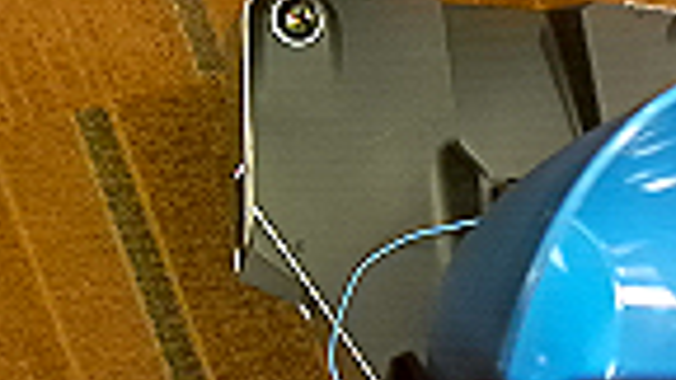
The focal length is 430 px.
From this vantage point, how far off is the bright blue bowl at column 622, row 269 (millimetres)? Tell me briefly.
161mm.
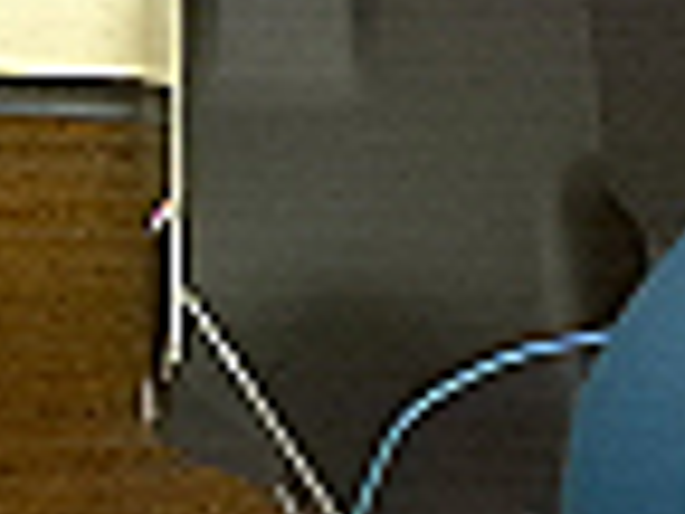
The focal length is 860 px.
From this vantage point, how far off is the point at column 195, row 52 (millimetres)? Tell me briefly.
444mm.
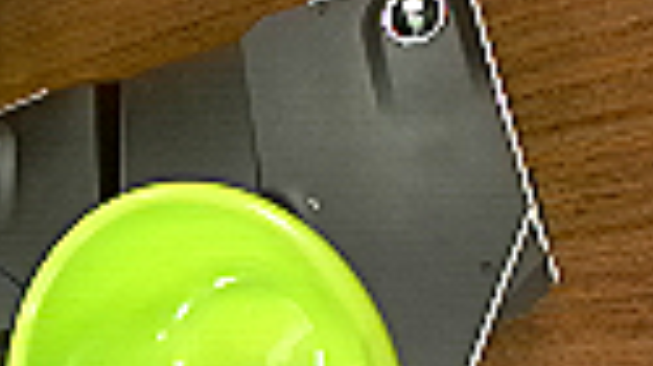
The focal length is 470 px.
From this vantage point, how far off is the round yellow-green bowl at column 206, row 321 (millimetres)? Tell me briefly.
164mm.
